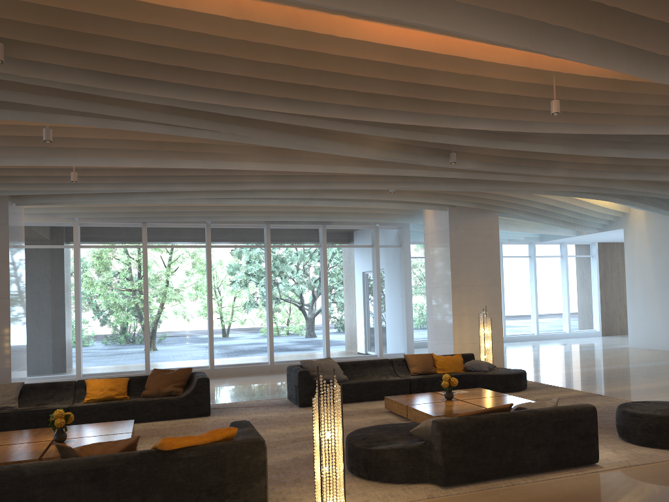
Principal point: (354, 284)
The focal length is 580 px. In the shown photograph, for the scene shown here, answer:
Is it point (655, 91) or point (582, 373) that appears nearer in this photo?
point (655, 91)

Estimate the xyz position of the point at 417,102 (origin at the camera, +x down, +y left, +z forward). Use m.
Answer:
(-1.89, -0.65, 6.02)

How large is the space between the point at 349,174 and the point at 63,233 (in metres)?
6.96

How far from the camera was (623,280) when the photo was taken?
72.0ft

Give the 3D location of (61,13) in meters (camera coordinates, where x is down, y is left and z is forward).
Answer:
(-2.02, 2.19, 4.32)

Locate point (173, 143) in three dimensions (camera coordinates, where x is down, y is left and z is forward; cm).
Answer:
(-183, 235, 752)

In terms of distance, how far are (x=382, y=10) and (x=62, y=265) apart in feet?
35.7

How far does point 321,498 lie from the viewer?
408 cm

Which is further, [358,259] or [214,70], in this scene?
[358,259]

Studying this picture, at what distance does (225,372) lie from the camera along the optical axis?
13.2m

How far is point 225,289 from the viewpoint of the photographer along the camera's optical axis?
13.5 m

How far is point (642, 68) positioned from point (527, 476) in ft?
12.3

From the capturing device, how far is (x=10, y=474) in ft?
12.8

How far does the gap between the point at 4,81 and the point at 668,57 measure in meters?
5.89

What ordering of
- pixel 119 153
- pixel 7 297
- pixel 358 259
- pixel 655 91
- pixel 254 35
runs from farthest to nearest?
pixel 358 259
pixel 7 297
pixel 119 153
pixel 655 91
pixel 254 35

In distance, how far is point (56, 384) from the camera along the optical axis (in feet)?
27.9

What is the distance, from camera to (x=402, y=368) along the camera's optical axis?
1023cm

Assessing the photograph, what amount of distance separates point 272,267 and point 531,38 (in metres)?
10.2

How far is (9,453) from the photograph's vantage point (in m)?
5.82

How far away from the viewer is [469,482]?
5019 millimetres

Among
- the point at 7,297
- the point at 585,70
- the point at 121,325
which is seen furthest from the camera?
the point at 121,325

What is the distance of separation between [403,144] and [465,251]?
5417 millimetres

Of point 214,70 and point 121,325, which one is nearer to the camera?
point 214,70
